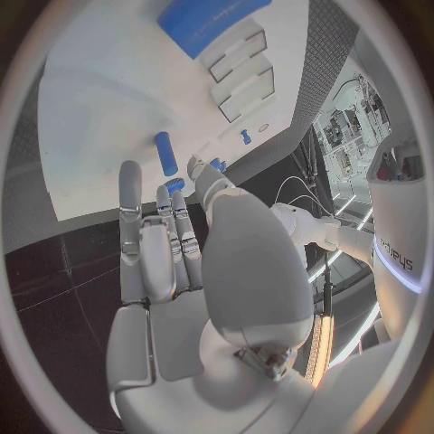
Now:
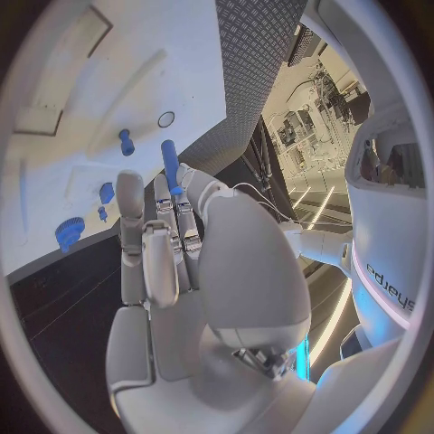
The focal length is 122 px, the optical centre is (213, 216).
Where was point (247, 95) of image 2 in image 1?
[305, 113]
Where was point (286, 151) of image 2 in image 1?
[332, 152]
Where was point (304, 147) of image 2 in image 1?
[350, 150]
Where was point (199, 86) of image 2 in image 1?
[282, 111]
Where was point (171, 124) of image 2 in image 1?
[264, 130]
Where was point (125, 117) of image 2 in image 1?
[248, 123]
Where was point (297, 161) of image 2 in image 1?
[344, 164]
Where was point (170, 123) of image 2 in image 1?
[264, 129]
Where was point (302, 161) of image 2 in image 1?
[348, 165]
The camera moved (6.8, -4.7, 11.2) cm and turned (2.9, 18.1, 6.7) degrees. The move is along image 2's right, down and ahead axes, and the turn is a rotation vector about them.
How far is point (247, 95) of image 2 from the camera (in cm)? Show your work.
In image 1: (305, 113)
Lens distortion: too large to triangulate
Estimated depth ≈ 16.6 cm
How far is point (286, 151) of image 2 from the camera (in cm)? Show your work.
In image 1: (332, 152)
Lens distortion: too large to triangulate
Estimated depth ≈ 253.5 cm
